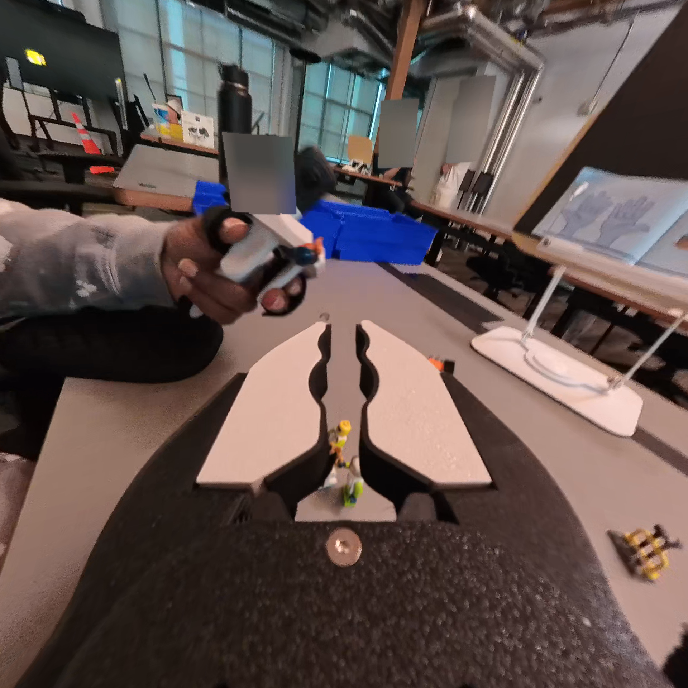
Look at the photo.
less depth (the white stand at <558, 376> vs the grey table at <409, 290>): the white stand
camera depth of the open instruction booklet at <610, 219>: 38cm
point <620, 367> depth value: 196cm
est. distance point <438, 507> to the open instruction booklet at <610, 219>: 49cm
depth diff point <321, 233> - point <438, 507>: 60cm
straight-line distance the white stand at <558, 376> to the grey table at <409, 290>: 32cm
